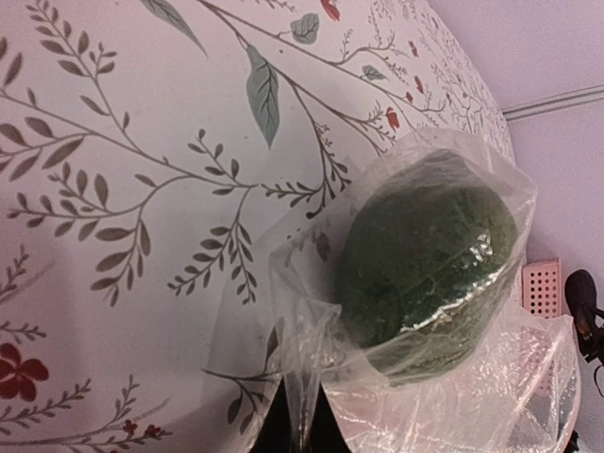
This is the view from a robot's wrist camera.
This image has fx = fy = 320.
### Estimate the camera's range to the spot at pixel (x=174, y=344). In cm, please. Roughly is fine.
8 centimetres.

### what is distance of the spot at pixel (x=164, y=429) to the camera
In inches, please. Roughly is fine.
3 inches.

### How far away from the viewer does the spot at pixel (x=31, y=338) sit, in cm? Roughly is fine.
5 centimetres.

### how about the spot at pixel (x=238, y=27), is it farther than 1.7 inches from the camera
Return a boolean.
True

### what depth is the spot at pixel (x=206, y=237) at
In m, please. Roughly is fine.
0.09 metres.

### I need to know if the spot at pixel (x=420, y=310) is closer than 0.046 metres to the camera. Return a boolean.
False

